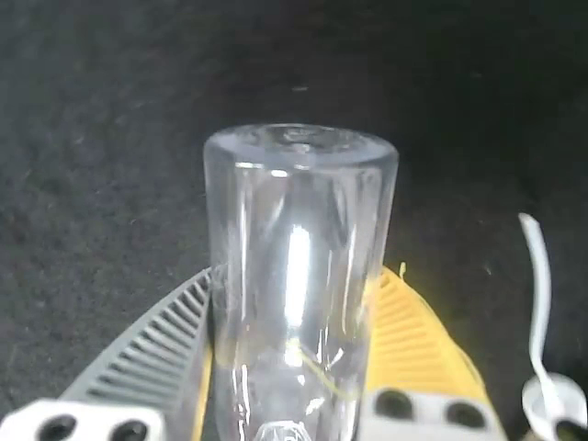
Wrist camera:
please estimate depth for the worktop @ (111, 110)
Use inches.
Estimated at 4.8 in.

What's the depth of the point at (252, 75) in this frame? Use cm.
It's roughly 11.8 cm from the lens.

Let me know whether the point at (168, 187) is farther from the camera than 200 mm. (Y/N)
N

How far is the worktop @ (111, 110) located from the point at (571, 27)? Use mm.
About 131 mm.

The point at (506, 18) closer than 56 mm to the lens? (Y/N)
N

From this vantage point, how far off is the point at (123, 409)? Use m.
0.073 m from the camera.

